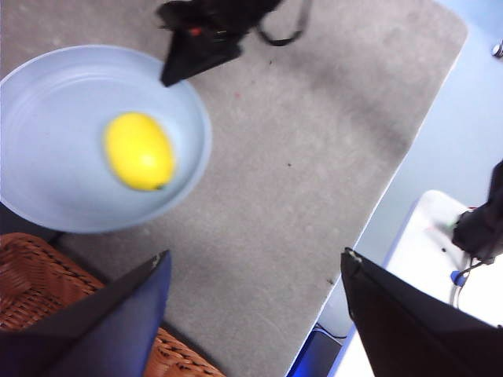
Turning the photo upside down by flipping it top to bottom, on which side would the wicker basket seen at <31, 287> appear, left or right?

left

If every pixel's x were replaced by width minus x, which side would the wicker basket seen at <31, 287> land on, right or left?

right

